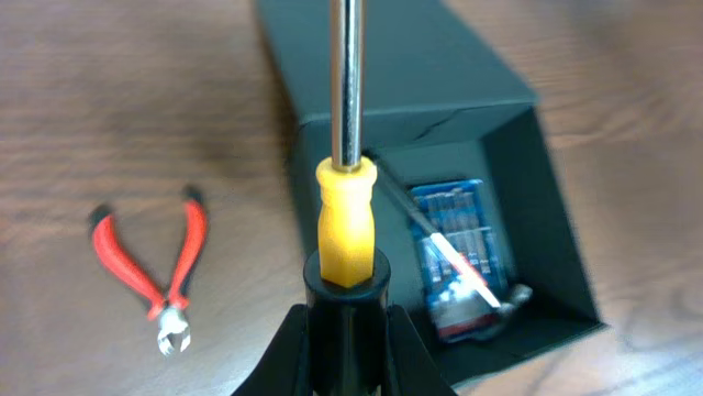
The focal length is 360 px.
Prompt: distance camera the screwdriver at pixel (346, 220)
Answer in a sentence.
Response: The depth is 7.2 cm.

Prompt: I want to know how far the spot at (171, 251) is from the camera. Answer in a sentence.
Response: It's about 26.0 cm away.

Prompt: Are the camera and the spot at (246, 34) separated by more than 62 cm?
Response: No.

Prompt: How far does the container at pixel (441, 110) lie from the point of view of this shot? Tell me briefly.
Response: About 26.2 cm from the camera.

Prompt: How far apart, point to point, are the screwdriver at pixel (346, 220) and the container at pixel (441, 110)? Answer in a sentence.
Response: It comes to 21.2 cm.

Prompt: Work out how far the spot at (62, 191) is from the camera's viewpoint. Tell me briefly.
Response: About 24.7 cm.

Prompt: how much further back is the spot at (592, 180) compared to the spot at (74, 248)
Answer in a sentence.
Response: Depth difference is 16.2 cm.

